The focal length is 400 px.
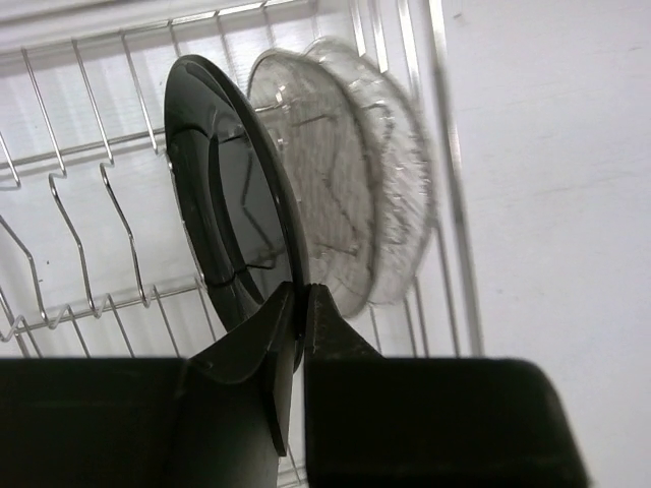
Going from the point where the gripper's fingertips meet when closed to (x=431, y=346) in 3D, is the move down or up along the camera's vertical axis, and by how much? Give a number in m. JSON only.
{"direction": "down", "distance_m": 0.070}

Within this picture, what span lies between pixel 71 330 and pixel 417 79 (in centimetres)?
32.6

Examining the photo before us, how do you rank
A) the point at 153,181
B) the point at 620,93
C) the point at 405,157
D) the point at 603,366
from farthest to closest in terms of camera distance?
the point at 603,366, the point at 620,93, the point at 153,181, the point at 405,157

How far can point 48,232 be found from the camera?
0.940 ft

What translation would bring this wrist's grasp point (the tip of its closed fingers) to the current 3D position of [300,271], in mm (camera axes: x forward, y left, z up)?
(-13, 1, 9)

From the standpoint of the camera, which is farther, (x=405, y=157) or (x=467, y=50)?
(x=467, y=50)

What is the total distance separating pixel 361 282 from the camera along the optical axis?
0.652 ft

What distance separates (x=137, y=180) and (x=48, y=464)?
289 millimetres

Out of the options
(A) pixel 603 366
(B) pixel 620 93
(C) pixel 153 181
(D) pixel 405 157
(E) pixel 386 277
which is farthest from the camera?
(A) pixel 603 366

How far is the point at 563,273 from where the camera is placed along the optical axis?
35.4 cm

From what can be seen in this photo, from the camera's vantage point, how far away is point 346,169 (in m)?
0.192

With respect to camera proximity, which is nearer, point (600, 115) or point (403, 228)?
point (403, 228)

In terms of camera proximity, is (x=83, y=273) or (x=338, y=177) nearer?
(x=338, y=177)

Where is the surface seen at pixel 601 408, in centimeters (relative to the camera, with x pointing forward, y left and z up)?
(39.5, -28.4, -16.0)

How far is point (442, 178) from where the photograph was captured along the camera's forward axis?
32.0cm

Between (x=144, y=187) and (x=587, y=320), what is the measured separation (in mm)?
402

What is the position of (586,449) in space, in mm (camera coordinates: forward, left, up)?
(405, -275, -207)

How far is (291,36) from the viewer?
0.279 metres

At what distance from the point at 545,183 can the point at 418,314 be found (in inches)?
6.04

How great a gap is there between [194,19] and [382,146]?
0.187 m

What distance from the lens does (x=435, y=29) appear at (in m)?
0.293

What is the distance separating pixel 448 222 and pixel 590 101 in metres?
0.151

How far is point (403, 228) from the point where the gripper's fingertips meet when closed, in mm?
58

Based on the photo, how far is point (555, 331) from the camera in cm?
36.7

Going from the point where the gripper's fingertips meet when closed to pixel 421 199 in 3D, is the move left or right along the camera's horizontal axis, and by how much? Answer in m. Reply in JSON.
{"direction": "right", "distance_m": 0.050}

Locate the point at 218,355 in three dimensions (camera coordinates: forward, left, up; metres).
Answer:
(0.080, 0.020, -0.022)

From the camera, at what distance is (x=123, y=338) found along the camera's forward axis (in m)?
0.312
